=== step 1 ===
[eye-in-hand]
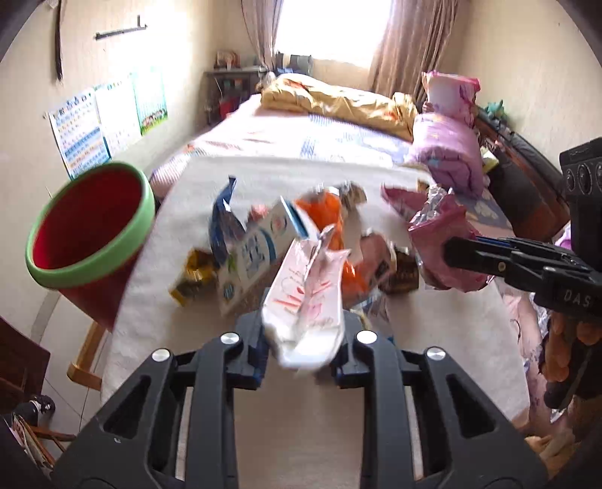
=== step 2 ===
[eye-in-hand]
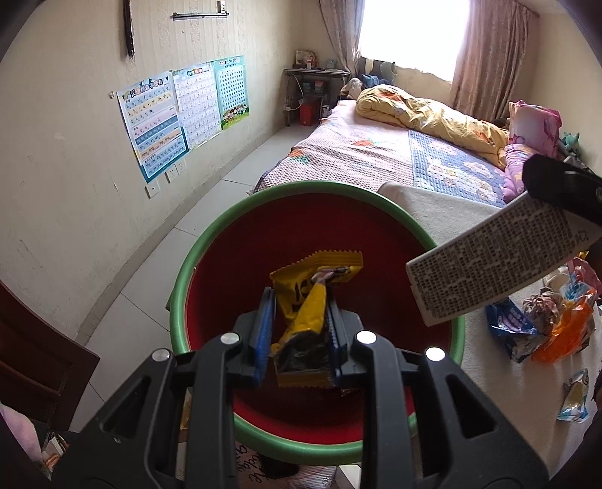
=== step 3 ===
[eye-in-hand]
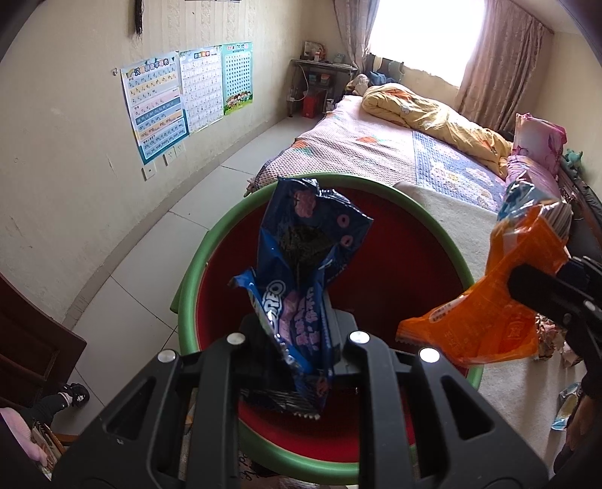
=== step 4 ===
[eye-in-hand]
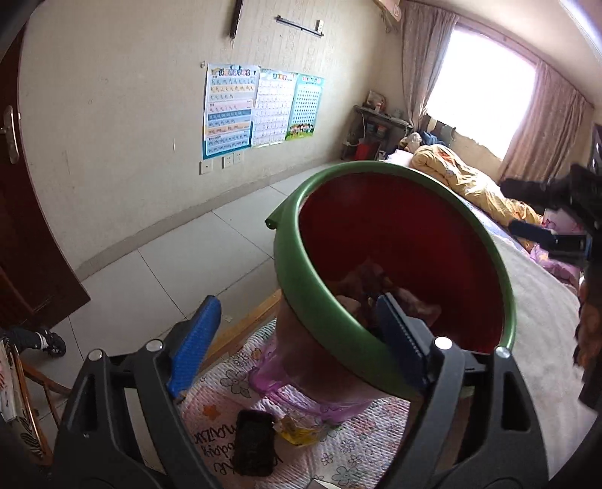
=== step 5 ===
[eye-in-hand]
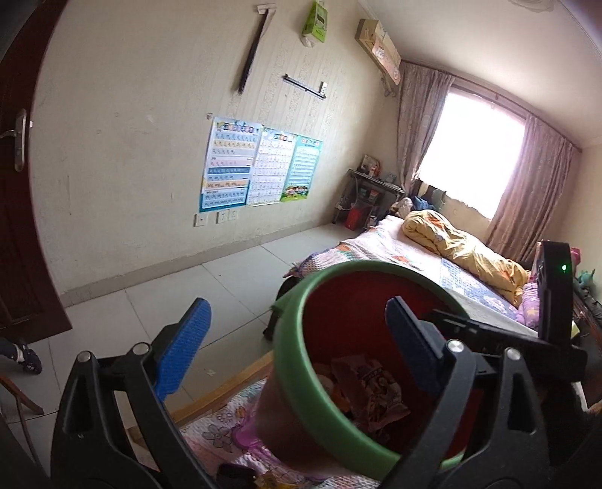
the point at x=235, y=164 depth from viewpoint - 138 centimetres
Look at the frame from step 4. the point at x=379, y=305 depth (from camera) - 11 centimetres
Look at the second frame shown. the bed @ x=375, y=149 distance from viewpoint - 113 centimetres
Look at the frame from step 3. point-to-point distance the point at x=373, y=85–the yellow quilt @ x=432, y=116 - 81 centimetres
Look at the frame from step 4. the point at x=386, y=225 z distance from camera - 23 centimetres
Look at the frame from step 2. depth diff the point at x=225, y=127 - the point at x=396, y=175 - 61 centimetres
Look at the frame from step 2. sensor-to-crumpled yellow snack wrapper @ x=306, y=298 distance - 11 centimetres
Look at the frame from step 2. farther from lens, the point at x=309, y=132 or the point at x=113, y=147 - the point at x=309, y=132
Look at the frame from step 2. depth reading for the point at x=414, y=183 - 93 centimetres
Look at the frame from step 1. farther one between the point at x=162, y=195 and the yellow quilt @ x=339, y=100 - the yellow quilt @ x=339, y=100
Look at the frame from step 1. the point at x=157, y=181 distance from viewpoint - 81 centimetres
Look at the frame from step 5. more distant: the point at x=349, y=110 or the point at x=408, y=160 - the point at x=408, y=160
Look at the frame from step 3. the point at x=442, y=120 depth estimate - 135 centimetres
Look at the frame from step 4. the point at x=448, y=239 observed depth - 21 centimetres
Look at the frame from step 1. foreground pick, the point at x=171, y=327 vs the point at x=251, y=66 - the point at x=171, y=327
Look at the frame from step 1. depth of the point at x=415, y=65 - 188 centimetres
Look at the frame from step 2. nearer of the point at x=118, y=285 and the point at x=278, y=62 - the point at x=118, y=285
